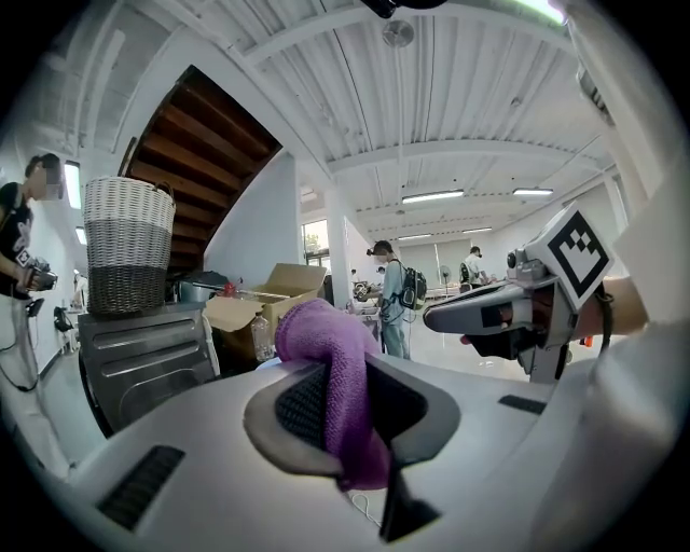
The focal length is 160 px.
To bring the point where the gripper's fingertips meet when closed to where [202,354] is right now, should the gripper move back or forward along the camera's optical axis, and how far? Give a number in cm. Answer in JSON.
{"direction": "forward", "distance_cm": 42.5}

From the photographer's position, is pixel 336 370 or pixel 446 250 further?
pixel 446 250

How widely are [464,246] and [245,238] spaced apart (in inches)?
214.20

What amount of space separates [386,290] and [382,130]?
74.04 inches

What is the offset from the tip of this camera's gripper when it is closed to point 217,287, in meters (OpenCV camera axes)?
(-0.962, 0.025, 0.907)

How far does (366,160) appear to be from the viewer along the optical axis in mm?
1870

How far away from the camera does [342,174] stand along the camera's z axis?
2106mm

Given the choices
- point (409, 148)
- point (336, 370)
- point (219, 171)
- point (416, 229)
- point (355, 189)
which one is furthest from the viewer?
point (416, 229)

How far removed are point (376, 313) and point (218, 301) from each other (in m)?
1.497

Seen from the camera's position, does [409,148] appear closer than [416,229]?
Yes

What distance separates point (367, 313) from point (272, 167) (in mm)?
2160

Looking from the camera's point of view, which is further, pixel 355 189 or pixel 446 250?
pixel 446 250

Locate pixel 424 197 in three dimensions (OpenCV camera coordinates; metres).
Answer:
(1.415, -1.447, 2.655)

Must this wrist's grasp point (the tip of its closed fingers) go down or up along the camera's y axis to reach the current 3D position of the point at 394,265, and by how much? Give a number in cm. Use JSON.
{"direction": "up", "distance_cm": 16.8}

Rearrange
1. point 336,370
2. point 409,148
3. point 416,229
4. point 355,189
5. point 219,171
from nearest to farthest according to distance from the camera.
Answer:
point 336,370, point 219,171, point 409,148, point 355,189, point 416,229

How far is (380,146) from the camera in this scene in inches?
70.18

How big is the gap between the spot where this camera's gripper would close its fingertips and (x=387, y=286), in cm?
160.3

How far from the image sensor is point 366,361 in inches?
3.42

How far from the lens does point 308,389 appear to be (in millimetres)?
73

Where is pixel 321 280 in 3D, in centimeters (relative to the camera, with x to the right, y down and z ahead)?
(-21.3, 3.5, 137.6)

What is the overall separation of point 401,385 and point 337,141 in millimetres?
2355

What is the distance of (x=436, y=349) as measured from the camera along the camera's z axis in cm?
217.8

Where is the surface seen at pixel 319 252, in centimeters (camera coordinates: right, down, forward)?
(-68.2, -60.2, 403.4)

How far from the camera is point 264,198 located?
1661 mm

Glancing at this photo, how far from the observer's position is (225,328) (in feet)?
2.036

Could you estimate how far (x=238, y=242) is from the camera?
174.8 cm

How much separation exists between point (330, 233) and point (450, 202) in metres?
2.922
